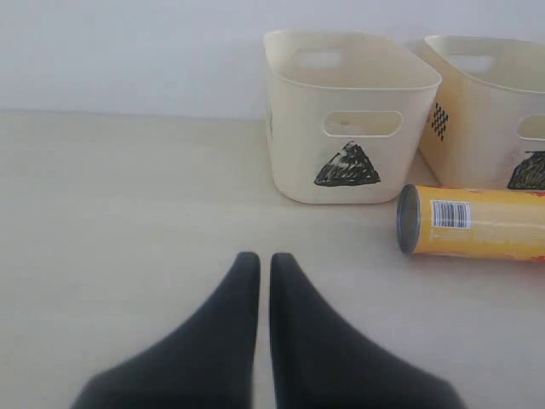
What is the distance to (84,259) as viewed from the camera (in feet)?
1.30

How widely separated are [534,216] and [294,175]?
230 millimetres

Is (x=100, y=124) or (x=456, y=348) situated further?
(x=100, y=124)

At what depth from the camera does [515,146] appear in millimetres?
460

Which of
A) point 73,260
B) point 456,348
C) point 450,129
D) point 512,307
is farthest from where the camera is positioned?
point 450,129

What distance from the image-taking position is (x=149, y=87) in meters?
0.67

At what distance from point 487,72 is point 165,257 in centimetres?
56.5

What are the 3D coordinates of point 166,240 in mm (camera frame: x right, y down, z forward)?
(-105, 56, 424)

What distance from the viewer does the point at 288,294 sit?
90 mm

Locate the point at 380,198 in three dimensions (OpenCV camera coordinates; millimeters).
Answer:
(129, 16, 493)

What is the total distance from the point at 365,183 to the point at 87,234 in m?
0.30

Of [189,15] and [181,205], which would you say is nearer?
[181,205]

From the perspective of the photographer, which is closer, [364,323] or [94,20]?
[364,323]

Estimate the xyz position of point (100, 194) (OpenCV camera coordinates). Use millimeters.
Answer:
(-198, 11, 490)

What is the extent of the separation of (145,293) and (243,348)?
0.32 m

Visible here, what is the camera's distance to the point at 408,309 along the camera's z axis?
0.36 m

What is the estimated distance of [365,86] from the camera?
63.7 cm

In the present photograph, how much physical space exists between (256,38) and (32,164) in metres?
0.36

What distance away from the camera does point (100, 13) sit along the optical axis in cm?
61.0

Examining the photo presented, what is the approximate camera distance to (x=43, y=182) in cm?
50.8

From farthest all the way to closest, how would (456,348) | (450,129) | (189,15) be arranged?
(189,15) → (450,129) → (456,348)

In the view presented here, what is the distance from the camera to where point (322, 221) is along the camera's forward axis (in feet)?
1.52

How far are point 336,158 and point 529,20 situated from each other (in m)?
0.42
